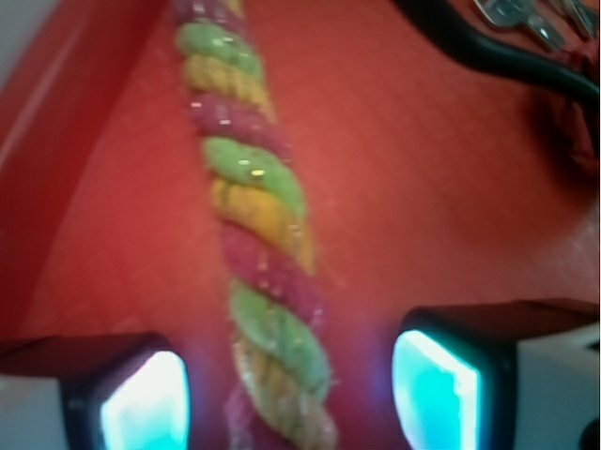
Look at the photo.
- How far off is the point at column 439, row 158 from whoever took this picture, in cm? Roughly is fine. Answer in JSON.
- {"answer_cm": 8}
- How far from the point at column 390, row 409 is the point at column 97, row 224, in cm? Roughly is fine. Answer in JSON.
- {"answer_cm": 7}
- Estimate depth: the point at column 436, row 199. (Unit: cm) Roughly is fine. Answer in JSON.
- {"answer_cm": 7}
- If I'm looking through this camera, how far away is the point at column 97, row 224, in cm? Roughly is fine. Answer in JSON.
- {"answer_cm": 7}
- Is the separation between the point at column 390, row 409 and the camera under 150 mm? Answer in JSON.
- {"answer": true}
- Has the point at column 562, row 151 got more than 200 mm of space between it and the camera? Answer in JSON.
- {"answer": false}
